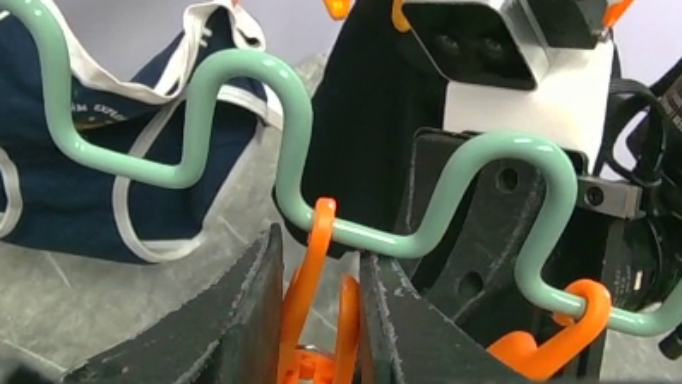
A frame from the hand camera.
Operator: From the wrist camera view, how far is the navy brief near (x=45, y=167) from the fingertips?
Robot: Approx. 0.303 meters.
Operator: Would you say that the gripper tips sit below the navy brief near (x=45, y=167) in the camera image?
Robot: Yes.
